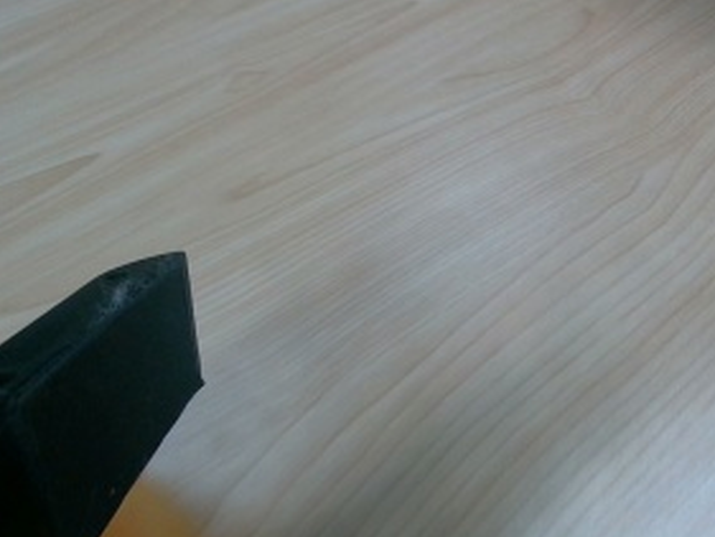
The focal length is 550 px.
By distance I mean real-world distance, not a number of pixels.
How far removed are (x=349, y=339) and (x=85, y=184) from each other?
0.133 metres

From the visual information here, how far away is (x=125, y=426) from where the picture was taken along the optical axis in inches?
2.96

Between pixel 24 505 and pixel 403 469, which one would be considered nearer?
pixel 24 505

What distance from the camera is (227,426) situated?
0.190m

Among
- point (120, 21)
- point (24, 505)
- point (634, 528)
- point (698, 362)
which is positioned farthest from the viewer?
point (120, 21)

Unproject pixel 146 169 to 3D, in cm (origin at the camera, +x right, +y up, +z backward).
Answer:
(-8.9, 4.2, -24.5)

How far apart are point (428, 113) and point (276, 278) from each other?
106mm

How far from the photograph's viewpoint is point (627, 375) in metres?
0.188

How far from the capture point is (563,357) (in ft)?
0.633

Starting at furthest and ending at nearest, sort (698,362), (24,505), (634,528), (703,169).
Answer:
1. (703,169)
2. (698,362)
3. (634,528)
4. (24,505)

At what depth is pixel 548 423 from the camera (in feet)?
0.599

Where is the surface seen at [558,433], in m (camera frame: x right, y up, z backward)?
(0.068, -0.056, -0.181)

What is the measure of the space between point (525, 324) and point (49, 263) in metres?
0.183

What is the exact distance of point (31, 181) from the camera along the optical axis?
9.66 inches

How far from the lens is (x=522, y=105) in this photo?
0.253 meters

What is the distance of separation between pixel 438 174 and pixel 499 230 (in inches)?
1.46

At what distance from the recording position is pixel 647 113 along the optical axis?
24.7cm

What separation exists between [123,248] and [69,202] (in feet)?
0.114

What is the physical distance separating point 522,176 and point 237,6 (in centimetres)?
17.9

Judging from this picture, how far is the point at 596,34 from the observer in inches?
10.85

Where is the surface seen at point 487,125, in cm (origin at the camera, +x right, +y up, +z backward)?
(6.0, 6.5, -24.8)

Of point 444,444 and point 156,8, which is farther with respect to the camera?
point 156,8

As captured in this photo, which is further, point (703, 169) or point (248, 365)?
point (703, 169)
